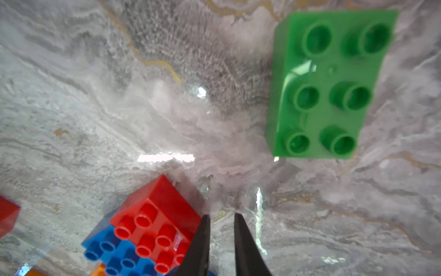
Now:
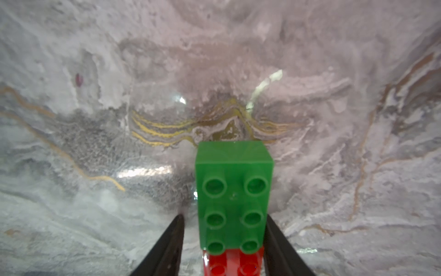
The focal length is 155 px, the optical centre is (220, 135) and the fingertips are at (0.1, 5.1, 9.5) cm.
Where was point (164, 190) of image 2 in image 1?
[225, 85]
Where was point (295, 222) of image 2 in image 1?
[378, 146]
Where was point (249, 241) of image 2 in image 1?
[345, 136]
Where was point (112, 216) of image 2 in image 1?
[162, 118]
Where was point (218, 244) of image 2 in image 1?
[304, 139]
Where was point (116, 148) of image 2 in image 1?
[179, 18]
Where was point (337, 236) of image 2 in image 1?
[431, 174]
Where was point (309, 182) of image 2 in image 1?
[412, 83]
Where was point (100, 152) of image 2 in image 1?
[160, 25]
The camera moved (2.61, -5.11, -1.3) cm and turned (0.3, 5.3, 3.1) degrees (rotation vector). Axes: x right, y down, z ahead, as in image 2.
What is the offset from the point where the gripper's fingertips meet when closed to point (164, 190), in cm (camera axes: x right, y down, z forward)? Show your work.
Same point in image 1: (225, 85)
Lens distortion: small
With the camera's turn undone = (225, 85) rotated by (-0.3, -5.3, -3.1) degrees = (208, 86)
Disparity in y = 86 - 190 = -104 px
Pixels from centre = 86 - 135 = -49 px
Depth = (focal length × move down - pixels from centre × move ahead) / disparity = (155 × (-5.11) - (-49) × (-1.3)) / (-104) = (-792.05 - 63.7) / (-104) = -855.75 / (-104) = 8.2 cm
Right of the camera = (x - centre x) × depth / focal length = (164 - 220) × 8.2 / 155 = -3.0 cm
Down from the camera = (y - centre y) × depth / focal length = (190 - 135) × 8.2 / 155 = 2.9 cm
Offset = (right, down, depth) - fingertips = (-3.0, 2.9, 8.2) - (0.1, 5.1, 9.5) = (-3.1, -2.2, -1.3) cm
Between the fingers? no
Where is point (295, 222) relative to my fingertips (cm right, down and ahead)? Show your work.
Same point in image 1: (378, 146)
Lens distortion: small
With the camera's turn undone = (378, 146) rotated by (-0.3, -5.3, -3.1) degrees = (352, 138)
Disparity in y = 138 - 222 = -84 px
Pixels from centre = 138 - 135 = 3 px
Depth = (focal length × move down - pixels from centre × move ahead) / disparity = (155 × (-5.11) - 3 × (-1.3)) / (-84) = (-792.05 - (-3.9)) / (-84) = -788.15 / (-84) = 9.4 cm
Right of the camera ≈ 4.5 cm
Down from the camera ≈ 4.9 cm
Offset = (right, down, depth) - fingertips = (4.5, 4.9, 9.4) - (0.1, 5.1, 9.5) = (4.4, -0.2, -0.1) cm
Between the fingers? maybe
